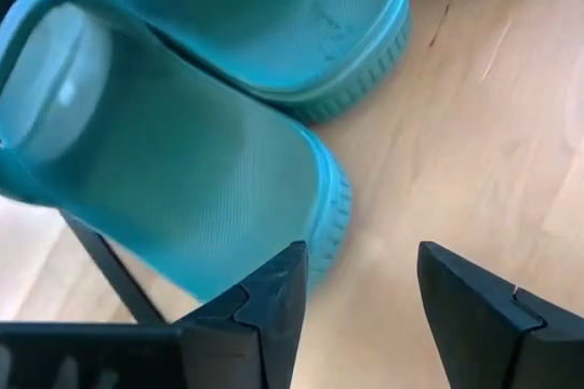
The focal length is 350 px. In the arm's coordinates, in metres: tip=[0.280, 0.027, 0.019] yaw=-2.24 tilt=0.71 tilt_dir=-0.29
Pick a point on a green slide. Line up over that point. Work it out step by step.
Green slide: at (168, 162)
Spot straight below the gripper: (369, 267)
Error right in the image ≈ -0.093 m
Error up in the image ≈ 0.051 m
Image right, in the arm's axes = (cos(yaw), sin(yaw)) = (cos(-2.24), sin(-2.24)) = (-0.620, -0.784)
Image up, in the arm's axes = (-sin(yaw), cos(yaw)) = (0.784, -0.620)
Move = error right · image right + error up · image up = -0.093 · (-0.620, -0.784) + 0.051 · (0.784, -0.620) = (0.098, 0.041) m
Goal = tip + move = (0.280, 0.027) + (0.098, 0.041) = (0.378, 0.068) m
Distance to move = √(0.098² + 0.041²) = 0.106 m
Lined up before the move (within 0.02 m)? 0.106 ≥ 0.02, so no
